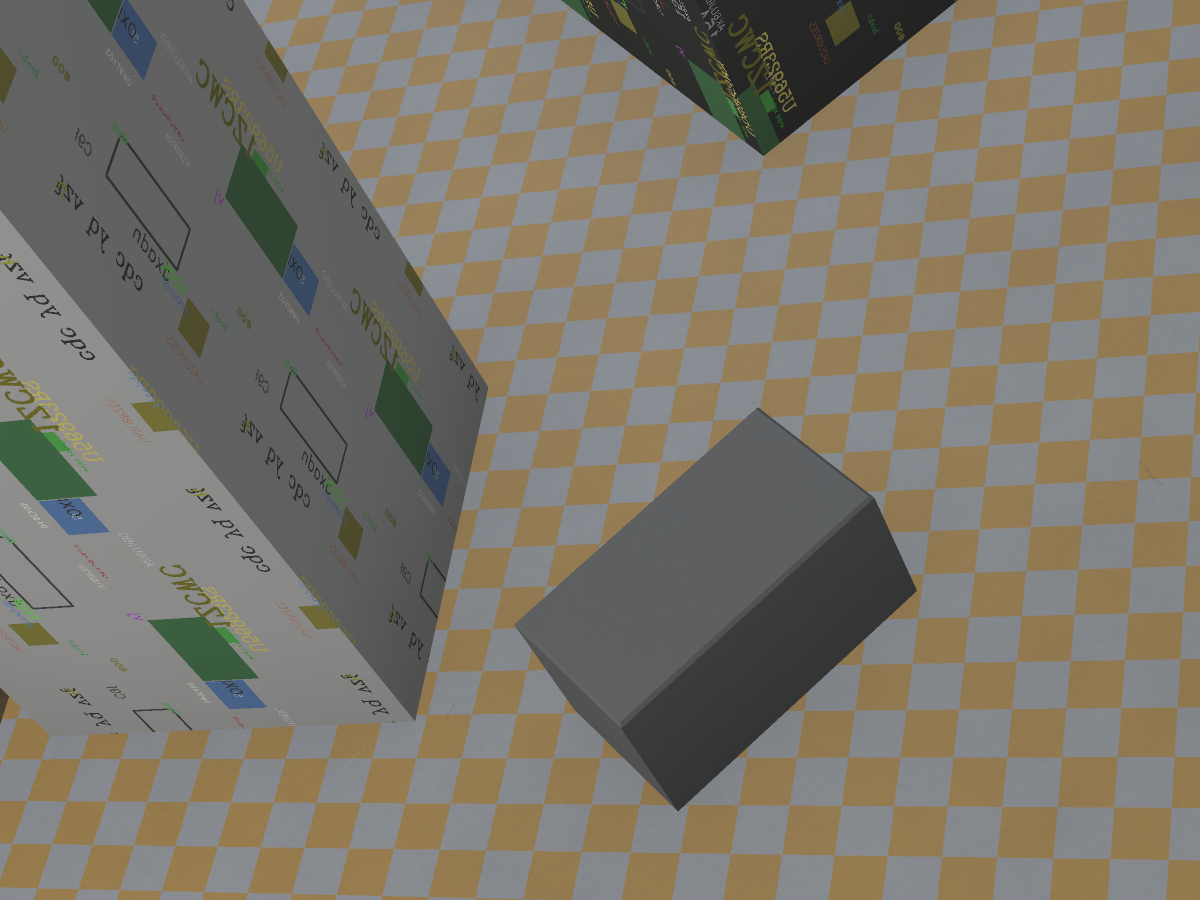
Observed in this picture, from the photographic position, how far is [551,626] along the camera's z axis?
378 mm

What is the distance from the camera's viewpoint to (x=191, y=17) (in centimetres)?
36.0

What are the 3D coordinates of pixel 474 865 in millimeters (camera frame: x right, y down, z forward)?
(-20, 67, 391)

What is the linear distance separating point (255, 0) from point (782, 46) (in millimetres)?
151

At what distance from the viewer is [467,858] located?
393 millimetres

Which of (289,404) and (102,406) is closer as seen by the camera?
(102,406)

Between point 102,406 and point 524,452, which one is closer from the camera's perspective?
point 102,406

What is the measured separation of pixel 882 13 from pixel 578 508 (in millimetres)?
113

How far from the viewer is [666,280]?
452 millimetres

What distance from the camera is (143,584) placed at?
0.386m

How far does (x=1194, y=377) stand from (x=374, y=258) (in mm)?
138

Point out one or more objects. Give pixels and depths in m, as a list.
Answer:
- block (719,606): 0.369 m

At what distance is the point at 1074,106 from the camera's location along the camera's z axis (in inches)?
17.40

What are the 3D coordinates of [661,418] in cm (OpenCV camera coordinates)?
(1.1, -0.6, 43.3)

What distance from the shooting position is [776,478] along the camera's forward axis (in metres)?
0.380

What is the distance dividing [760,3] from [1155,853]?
172 mm

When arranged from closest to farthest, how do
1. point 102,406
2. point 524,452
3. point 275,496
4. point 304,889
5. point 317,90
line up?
1. point 102,406
2. point 275,496
3. point 304,889
4. point 524,452
5. point 317,90

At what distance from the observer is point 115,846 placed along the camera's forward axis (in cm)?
41.9
